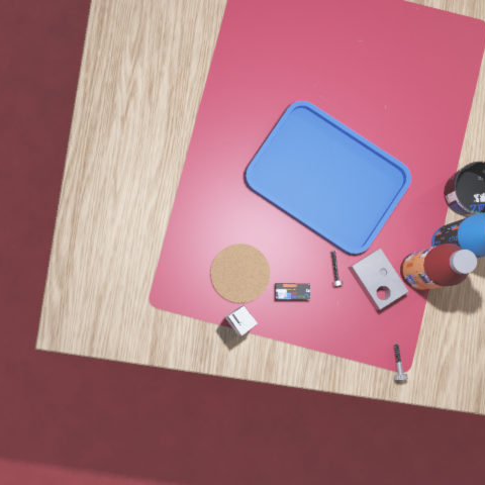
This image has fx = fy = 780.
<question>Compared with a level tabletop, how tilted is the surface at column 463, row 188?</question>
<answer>0°</answer>
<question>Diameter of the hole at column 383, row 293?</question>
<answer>2 centimetres</answer>
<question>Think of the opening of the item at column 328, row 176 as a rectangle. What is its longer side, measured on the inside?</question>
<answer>20 centimetres</answer>
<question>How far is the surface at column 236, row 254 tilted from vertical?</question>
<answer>90°</answer>
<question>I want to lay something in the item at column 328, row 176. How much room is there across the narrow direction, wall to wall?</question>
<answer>14 centimetres</answer>
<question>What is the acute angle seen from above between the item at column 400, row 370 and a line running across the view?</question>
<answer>83°</answer>
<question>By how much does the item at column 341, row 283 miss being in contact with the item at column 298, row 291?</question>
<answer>3 centimetres</answer>
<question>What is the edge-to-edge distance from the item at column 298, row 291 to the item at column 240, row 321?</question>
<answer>5 centimetres</answer>
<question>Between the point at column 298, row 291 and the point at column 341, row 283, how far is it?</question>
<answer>6 centimetres</answer>
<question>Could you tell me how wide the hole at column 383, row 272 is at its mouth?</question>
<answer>1 centimetre</answer>
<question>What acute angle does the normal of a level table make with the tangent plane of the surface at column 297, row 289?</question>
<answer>89°</answer>
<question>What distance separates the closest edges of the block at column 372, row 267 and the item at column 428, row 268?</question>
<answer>1 centimetre</answer>
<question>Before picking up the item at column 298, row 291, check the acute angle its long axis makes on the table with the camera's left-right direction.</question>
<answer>0°</answer>
